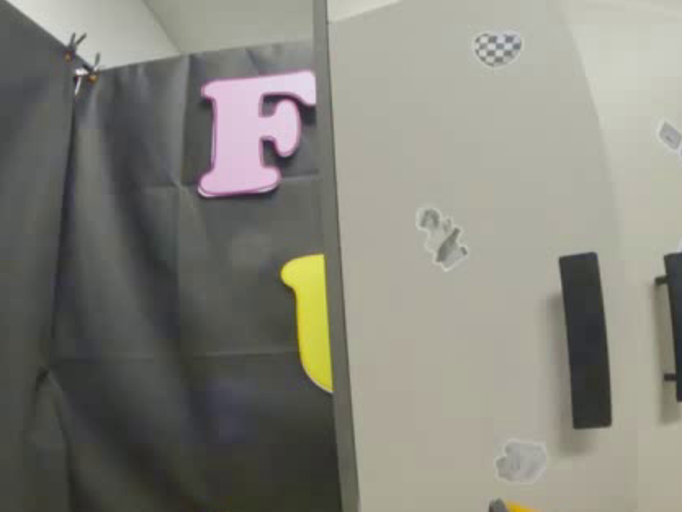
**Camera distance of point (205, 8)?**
2786 mm.

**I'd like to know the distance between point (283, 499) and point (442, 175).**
913 mm.

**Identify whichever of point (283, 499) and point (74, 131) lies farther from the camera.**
Point (74, 131).

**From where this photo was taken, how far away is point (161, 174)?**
1242 mm.

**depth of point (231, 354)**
1130 mm.

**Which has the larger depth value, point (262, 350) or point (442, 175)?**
Point (262, 350).

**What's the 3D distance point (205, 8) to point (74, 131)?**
2017 mm.

